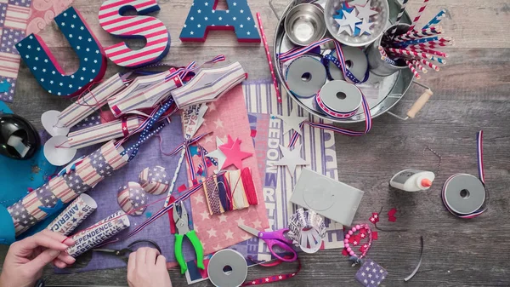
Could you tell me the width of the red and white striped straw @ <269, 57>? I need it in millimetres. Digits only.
7
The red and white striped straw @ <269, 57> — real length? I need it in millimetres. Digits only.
188
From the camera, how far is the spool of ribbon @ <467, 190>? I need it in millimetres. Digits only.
1099
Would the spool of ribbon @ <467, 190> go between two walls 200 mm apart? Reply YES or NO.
YES.
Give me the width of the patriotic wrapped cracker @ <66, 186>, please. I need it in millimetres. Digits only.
52
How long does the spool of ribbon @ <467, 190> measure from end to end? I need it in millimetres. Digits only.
179
